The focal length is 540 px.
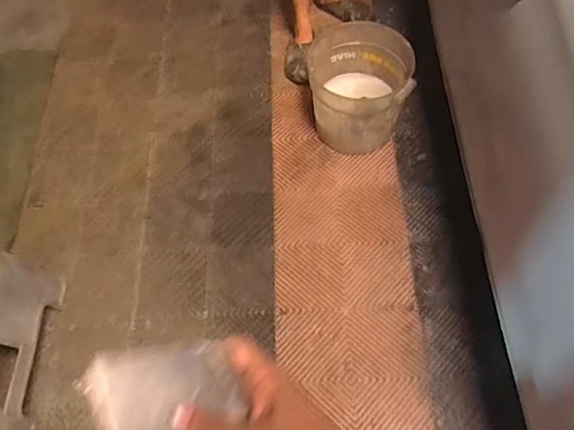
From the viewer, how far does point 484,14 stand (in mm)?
1240

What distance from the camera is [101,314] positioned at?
5.128 ft

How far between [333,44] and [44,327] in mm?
1223

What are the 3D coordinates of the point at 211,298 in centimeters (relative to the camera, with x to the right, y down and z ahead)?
(-21.9, 24.2, 158.8)

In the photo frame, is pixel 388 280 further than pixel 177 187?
No

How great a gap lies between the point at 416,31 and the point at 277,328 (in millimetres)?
1247

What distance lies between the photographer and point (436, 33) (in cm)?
165.6

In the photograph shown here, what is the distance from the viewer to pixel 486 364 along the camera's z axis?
1.454 m

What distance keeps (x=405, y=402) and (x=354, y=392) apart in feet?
0.463

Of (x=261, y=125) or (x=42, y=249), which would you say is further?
(x=261, y=125)

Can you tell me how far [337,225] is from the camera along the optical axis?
169.9 centimetres

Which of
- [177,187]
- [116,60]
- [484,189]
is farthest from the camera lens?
[116,60]

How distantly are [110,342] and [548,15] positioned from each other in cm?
132.4

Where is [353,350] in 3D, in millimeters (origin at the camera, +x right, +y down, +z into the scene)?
(184, 373, 1495)

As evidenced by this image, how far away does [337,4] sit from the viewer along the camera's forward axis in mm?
2013

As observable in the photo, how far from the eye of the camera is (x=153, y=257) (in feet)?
5.399

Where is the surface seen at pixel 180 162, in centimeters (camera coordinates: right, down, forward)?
(-35.2, -17.4, 181.0)

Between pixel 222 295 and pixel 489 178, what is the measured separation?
0.807 metres

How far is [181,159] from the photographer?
181.5 cm

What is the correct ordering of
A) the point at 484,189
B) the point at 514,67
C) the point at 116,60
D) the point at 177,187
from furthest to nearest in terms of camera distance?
the point at 116,60
the point at 177,187
the point at 484,189
the point at 514,67

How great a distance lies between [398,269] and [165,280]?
2.261ft

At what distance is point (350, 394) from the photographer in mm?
1445
